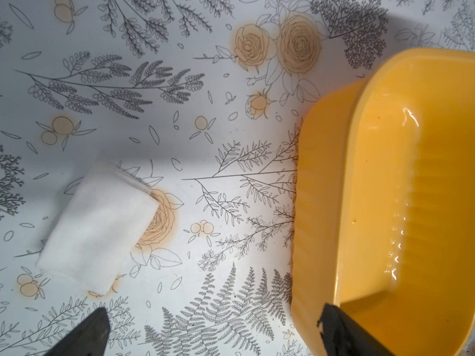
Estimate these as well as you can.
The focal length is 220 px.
**Question:** If you covered the left half of this photo with your hand, would most of the shallow yellow plastic tray seen at (409, 140) still be visible?
[a] no
[b] yes
**Answer:** b

**Question:** Mirror this picture across its vertical midline: is the shallow yellow plastic tray seen at (409, 140) now left or right of centre?
[a] right
[b] left
**Answer:** b

